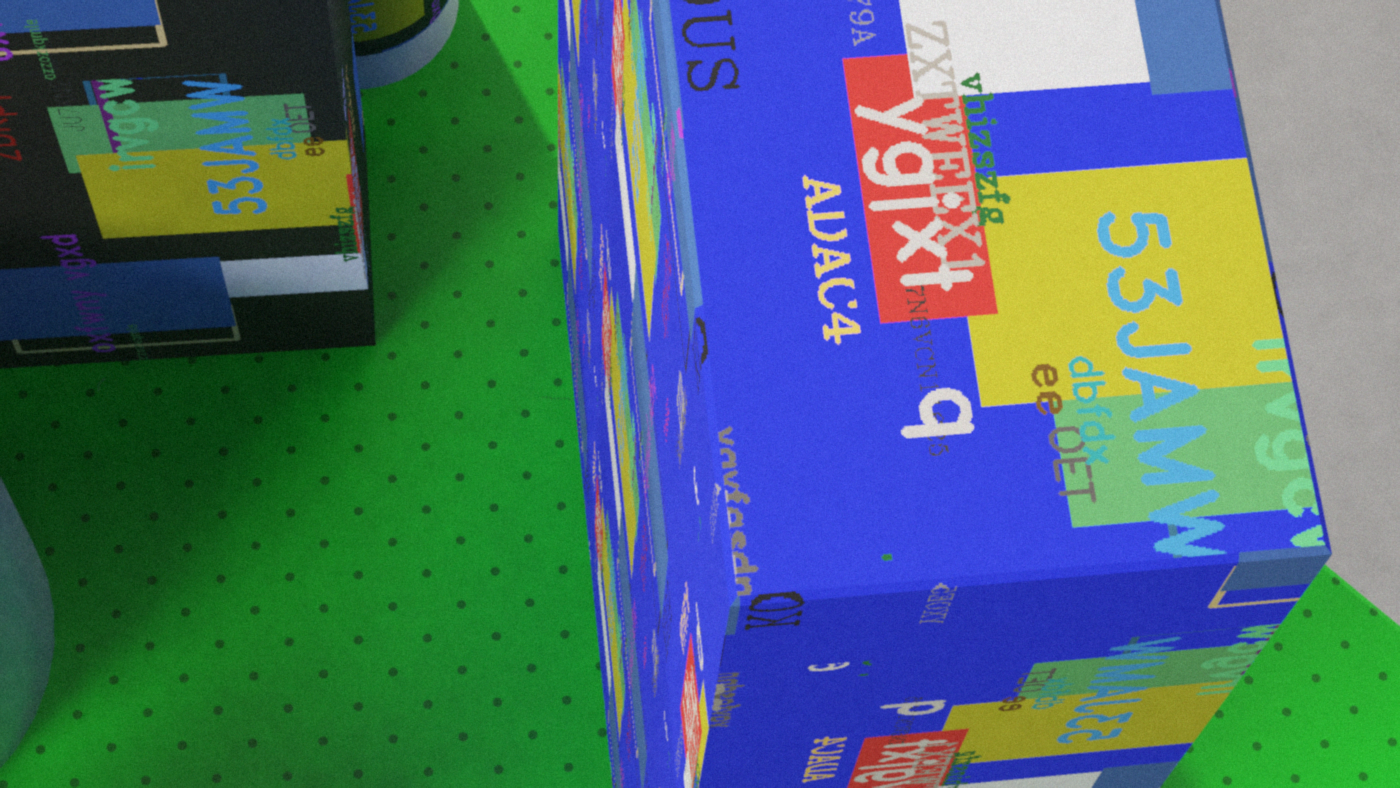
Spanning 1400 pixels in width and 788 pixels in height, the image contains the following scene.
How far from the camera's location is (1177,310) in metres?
0.298

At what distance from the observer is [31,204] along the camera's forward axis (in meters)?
0.549

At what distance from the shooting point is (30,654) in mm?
573

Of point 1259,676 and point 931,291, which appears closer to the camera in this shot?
point 931,291

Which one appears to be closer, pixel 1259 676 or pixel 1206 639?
pixel 1206 639

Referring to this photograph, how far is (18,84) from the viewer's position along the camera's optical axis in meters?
0.507

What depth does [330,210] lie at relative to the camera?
56.3cm

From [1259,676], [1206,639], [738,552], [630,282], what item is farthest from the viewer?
[1259,676]

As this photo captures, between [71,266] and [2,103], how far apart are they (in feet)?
0.223

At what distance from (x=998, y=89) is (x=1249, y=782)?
321 mm

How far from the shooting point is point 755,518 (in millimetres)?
287

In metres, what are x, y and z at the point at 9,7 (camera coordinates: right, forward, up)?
(-0.116, 0.483, 0.065)

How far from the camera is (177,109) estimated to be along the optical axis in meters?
0.520

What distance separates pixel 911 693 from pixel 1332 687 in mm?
308

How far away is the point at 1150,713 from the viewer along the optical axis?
0.337m

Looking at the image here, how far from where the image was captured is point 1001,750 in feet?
1.134

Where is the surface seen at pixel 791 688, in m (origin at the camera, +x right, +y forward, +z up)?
(0.010, 0.312, -0.032)

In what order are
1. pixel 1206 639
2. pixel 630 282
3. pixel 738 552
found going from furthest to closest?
pixel 630 282 → pixel 1206 639 → pixel 738 552

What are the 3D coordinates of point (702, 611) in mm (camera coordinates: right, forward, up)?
(0, 318, -24)

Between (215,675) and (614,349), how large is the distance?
180 mm

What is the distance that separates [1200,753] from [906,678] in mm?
299

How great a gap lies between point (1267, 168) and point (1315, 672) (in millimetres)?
1054
